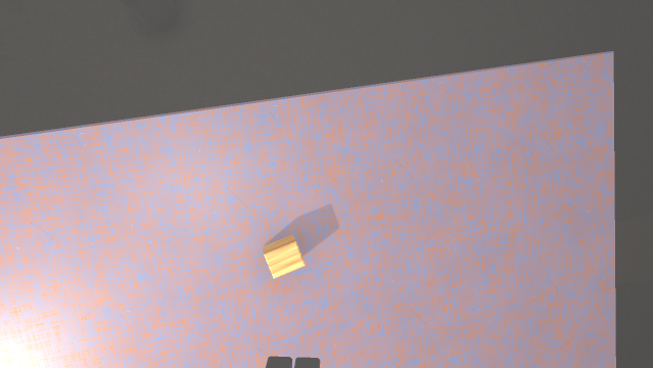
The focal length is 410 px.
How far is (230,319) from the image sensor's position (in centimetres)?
41.9

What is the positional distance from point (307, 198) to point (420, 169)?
0.124 meters

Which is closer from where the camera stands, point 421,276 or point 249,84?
point 421,276

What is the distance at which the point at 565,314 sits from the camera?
0.505 metres

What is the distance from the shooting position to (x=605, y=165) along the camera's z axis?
1.581 ft

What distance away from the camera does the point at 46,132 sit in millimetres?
358

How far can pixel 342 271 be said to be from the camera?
436mm

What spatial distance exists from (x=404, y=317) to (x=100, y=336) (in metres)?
0.310

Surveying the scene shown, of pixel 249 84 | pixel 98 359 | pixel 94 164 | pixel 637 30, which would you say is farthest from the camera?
pixel 637 30

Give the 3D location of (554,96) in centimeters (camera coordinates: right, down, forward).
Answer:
(25.1, -9.6, 45.4)

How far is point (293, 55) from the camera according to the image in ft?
3.694

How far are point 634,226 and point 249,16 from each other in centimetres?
146.9

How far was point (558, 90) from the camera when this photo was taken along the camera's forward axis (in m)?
0.454

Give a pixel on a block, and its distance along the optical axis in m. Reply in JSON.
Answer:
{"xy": [283, 256], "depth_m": 0.392}

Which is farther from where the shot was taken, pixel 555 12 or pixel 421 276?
pixel 555 12

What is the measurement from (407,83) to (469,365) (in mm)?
337

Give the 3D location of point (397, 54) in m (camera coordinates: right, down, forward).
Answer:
(0.203, -0.372, 1.184)

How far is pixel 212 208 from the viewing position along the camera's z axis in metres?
0.397
